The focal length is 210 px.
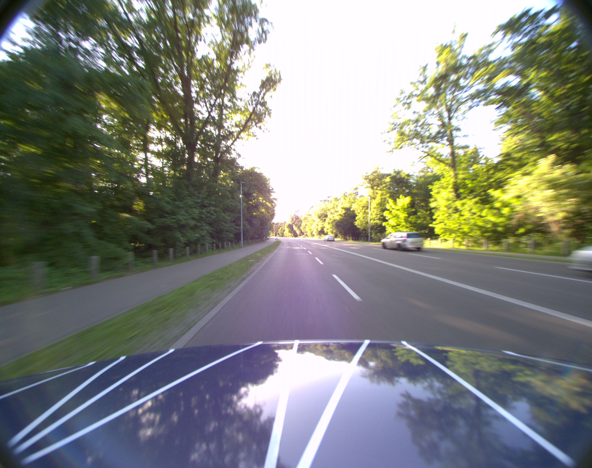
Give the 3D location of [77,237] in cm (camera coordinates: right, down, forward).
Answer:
(-920, 6, 871)

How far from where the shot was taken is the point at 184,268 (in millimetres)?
11001

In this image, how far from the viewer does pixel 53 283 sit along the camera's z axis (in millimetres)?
6809

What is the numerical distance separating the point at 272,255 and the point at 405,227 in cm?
2257

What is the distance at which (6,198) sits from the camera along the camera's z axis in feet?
26.4

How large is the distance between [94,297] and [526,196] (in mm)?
24262

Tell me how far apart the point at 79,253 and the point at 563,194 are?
2458 cm

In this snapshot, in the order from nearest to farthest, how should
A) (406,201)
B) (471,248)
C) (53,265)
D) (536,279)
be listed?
(536,279)
(53,265)
(471,248)
(406,201)

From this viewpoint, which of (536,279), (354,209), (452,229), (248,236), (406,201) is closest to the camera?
(536,279)

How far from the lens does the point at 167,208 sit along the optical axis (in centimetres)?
1230

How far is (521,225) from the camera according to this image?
14.2 m

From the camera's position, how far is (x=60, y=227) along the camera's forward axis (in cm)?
940

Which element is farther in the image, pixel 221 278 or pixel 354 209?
pixel 354 209

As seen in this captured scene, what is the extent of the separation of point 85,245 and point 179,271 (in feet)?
12.3

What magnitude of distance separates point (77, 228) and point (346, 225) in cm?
4604

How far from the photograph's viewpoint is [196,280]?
8.01 m

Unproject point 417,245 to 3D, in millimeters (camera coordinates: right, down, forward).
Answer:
(7996, 618, 13838)

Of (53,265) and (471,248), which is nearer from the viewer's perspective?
(53,265)

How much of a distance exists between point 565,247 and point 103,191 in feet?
80.6

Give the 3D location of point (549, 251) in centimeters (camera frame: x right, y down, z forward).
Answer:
(1528, 92, 1259)

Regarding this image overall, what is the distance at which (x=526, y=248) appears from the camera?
14851 millimetres

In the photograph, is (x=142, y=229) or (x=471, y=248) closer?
(x=142, y=229)

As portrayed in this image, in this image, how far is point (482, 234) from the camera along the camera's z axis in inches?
801
